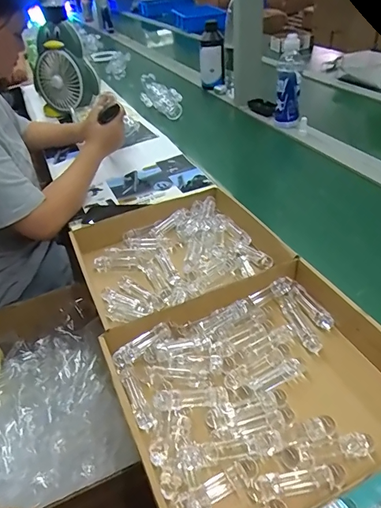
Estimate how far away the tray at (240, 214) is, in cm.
67.4
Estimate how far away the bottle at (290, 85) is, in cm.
110.8
